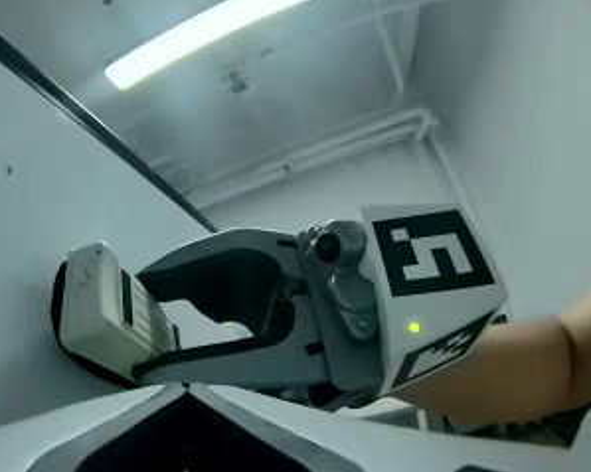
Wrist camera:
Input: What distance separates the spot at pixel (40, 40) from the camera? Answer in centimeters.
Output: That's 142.9 centimeters.
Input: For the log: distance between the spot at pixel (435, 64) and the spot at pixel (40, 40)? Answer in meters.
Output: That's roughly 3.485 meters.
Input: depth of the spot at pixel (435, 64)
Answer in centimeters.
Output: Maybe 278.0 centimeters.
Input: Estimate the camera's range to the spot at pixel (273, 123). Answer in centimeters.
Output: Depth: 296.4 centimeters.
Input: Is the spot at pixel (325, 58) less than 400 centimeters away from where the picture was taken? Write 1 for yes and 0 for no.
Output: 1
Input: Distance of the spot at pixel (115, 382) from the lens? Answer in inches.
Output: Around 5.3 inches.
